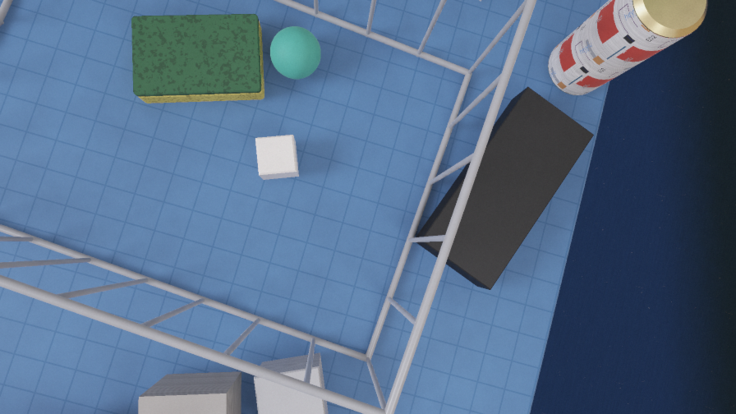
- farthest of the point at (670, 50) and the ball at (295, 52): the point at (670, 50)
- the point at (192, 17) depth value: 404 mm
- deeper of the point at (358, 28) and the can at (620, 40): the point at (358, 28)
- the point at (628, 10) vs the sponge at (197, 57) closest: the point at (628, 10)
